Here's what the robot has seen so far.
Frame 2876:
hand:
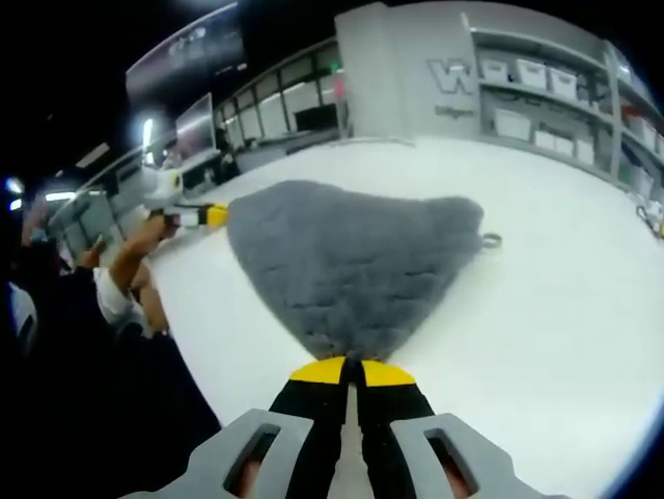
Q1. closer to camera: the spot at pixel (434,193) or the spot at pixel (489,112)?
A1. The spot at pixel (434,193).

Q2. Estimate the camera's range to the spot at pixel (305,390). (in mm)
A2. ~76 millimetres.

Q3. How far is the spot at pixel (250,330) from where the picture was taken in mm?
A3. ~155 millimetres.

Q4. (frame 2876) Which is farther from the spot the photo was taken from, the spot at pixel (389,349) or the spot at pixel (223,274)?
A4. The spot at pixel (223,274).

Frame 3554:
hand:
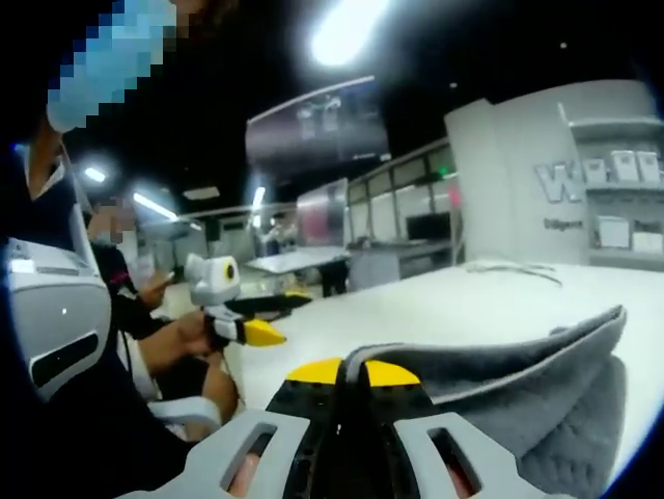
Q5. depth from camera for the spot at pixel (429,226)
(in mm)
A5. ~3331 millimetres.

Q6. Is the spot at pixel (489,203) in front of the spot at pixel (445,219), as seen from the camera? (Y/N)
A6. Y.

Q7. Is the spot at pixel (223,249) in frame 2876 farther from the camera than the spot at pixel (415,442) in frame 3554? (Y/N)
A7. Y.

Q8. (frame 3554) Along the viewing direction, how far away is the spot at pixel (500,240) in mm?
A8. ~2123 millimetres.

